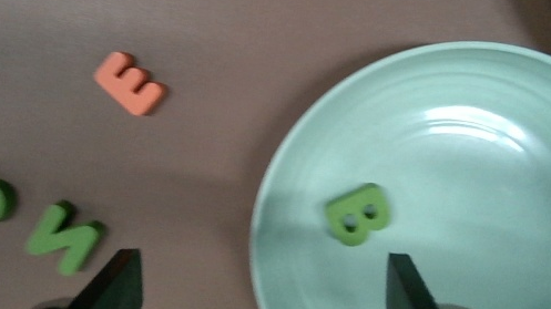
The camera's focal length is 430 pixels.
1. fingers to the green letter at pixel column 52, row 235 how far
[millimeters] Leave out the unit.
135
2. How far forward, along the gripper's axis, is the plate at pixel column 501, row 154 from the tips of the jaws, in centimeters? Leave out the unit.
6
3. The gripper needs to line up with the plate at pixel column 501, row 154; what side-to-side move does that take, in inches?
right: 5
